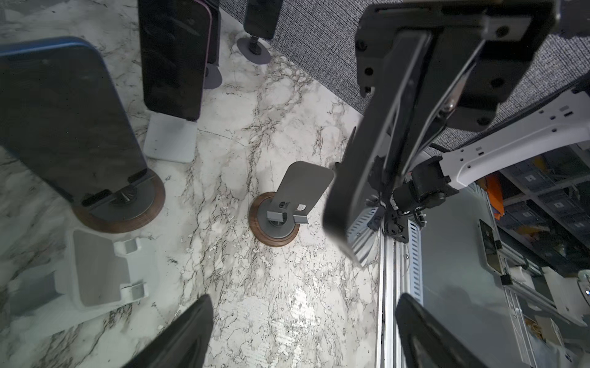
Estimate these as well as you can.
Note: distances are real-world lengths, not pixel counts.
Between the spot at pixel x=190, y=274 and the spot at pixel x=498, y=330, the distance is 76.0 cm.
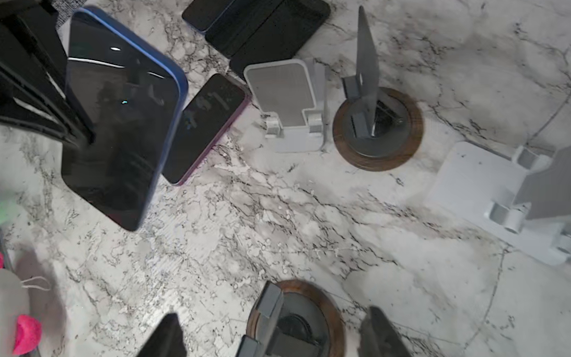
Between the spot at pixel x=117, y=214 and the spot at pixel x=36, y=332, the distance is 26.2 cm.
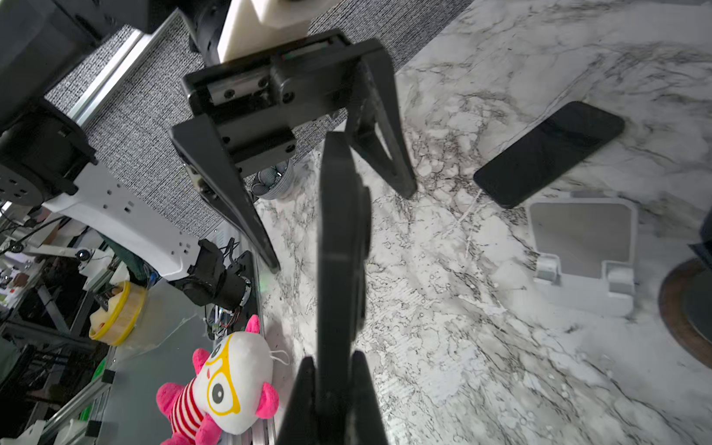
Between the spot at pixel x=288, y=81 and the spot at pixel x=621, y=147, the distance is 37.6 cm.
